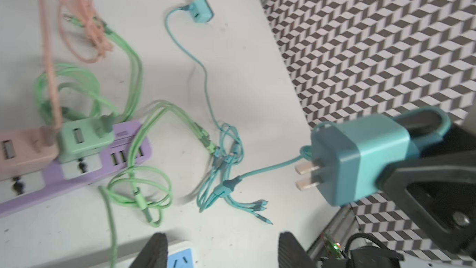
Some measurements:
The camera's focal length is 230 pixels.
If a zoomed-in crop is centered on the green adapter @ (82, 138) and I want it on the teal plug @ (360, 162) instead, which way do I slide the crop, left or right?
=> right
Towing the teal plug @ (360, 162) and the green adapter @ (82, 138) away from the lens together, is the green adapter @ (82, 138) the trailing one?
=> no
To slide the green adapter @ (82, 138) away from the teal plug @ (360, 162), which way do I push it, left or right, from the camera's view?
=> left
If this image is rotated 90 degrees counterclockwise, would the pink adapter @ (14, 154) end up above or below the gripper?
=> below
